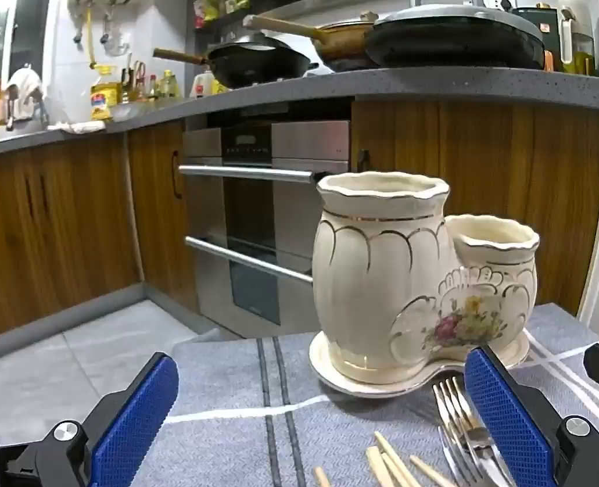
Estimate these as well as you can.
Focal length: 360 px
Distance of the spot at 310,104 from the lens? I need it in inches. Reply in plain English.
The estimated depth of the spot at 310,104 from the camera is 27.6 in.

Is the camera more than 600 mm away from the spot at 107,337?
Yep

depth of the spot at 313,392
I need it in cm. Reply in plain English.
From the viewpoint of this photo, the spot at 313,392 is 25.4 cm away.

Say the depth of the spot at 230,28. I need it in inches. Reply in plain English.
Along the camera's viewing axis, the spot at 230,28 is 58.8 in out.

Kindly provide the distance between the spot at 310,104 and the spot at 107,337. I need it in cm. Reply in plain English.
The spot at 310,104 and the spot at 107,337 are 113.1 cm apart.

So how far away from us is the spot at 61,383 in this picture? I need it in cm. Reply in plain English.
Looking through the camera, the spot at 61,383 is about 93.0 cm away.

